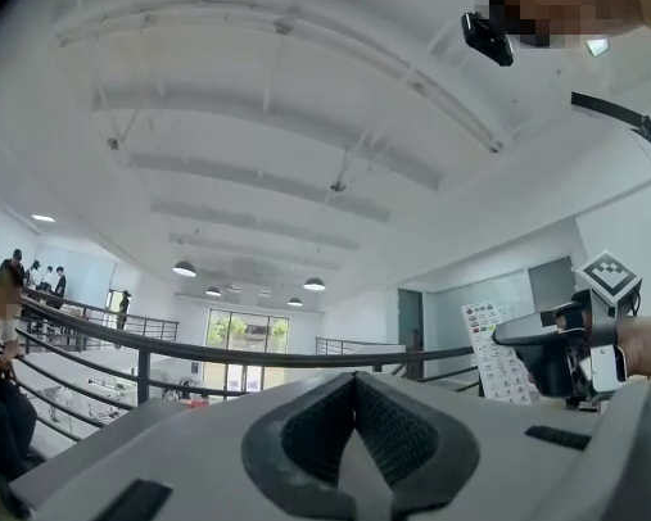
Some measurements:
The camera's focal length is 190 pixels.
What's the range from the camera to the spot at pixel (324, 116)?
243.2 cm.
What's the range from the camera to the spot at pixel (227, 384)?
729.6 cm.
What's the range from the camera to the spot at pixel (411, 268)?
353.4 cm.
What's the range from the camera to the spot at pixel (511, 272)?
310.6 cm.
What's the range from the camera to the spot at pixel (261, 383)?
765.7 cm.
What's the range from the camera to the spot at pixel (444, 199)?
299.6 cm.
